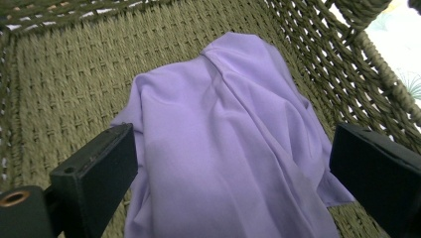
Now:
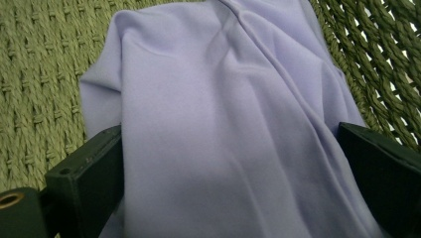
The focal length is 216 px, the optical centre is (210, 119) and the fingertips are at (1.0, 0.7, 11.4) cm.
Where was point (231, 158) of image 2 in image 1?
[221, 178]
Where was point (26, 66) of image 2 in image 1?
[64, 114]
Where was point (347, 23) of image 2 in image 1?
[312, 60]
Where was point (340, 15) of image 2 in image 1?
[306, 53]
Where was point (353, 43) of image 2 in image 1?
[319, 75]
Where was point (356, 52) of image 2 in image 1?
[322, 82]
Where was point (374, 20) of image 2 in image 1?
[330, 59]
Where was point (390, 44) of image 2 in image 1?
[342, 77]
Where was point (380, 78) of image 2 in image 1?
[341, 103]
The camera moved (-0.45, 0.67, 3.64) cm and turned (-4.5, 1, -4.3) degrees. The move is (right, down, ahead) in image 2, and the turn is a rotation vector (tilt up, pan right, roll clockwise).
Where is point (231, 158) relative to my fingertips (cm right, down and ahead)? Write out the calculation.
In image 1: (221, 178)
Lens distortion: small, but there's too little parallax to triangulate reliably
Depth ≈ 6.9 cm
Right of the camera = (x − centre x) × depth ÷ focal length = (231 − 210) × 6.9 ÷ 216 = 0.7 cm
Down from the camera = (y − centre y) × depth ÷ focal length = (158 − 119) × 6.9 ÷ 216 = 1.2 cm
Offset = (right, down, depth) − fingertips = (0.7, 1.2, 6.9) − (1.0, 0.7, 11.4) = (-0.3, 0.5, -4.5) cm
Between the fingers? maybe
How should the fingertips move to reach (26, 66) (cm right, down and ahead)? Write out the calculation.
In image 1: (64, 114)
Lens distortion: small
With the camera's turn undone = (64, 114) rotated by (4.5, -1, 4.3) degrees = (59, 85)
Parallax in x = 59 − 26 = 33 px
Pixels from centre = 59 − 210 = -151 px
Depth = (focal length × move right − pixels from centre × move ahead) ÷ parallax = (216 × (-0.45) − (-151) × 3.64) ÷ 33 = (-97.2 − (-549.64)) ÷ 33 = 452.44 ÷ 33 = 13.7 cm
Right of the camera = (x − centre x) × depth ÷ focal length = (26 − 210) × 13.7 ÷ 216 = -11.7 cm
Down from the camera = (y − centre y) × depth ÷ focal length = (66 − 119) × 13.7 ÷ 216 = -3.4 cm
Offset = (right, down, depth) − fingertips = (-11.7, -3.4, 13.7) − (1.0, 0.7, 11.4) = (-12.7, -4.1, 2.3) cm
Between the fingers? no
